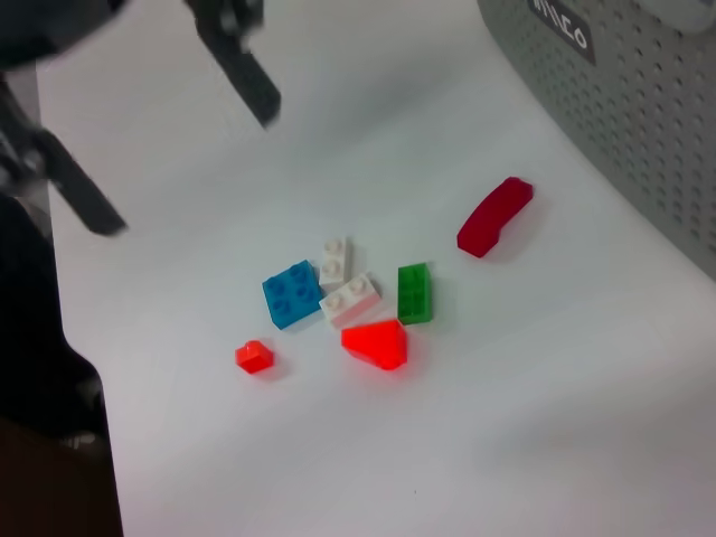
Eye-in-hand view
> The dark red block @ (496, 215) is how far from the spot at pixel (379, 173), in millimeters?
92 millimeters
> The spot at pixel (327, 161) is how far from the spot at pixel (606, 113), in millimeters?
201 millimeters
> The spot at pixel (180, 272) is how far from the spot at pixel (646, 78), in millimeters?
312 millimeters
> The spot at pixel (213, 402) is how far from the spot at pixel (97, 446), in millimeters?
987 millimeters
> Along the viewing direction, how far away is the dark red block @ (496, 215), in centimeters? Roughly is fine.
36 centimeters
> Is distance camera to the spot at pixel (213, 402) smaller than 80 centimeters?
Yes
